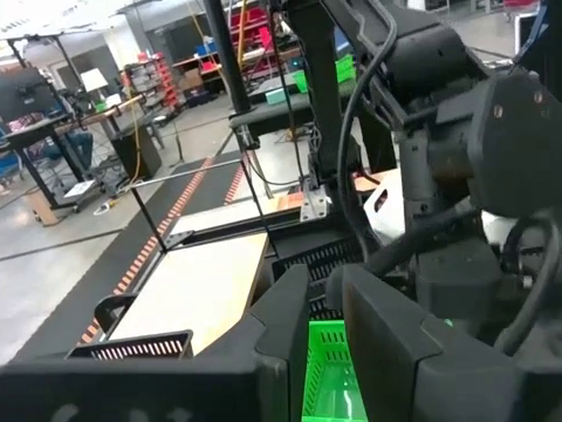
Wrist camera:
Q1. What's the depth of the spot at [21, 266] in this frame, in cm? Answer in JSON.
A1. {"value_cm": 294.4}

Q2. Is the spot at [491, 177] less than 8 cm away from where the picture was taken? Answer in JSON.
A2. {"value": false}

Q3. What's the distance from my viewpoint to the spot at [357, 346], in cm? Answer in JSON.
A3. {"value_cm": 8.8}

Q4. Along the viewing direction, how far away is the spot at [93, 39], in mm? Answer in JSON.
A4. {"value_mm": 4187}

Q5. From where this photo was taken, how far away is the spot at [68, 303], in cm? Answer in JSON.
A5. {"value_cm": 222.1}

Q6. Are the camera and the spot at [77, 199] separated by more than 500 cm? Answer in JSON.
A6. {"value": false}

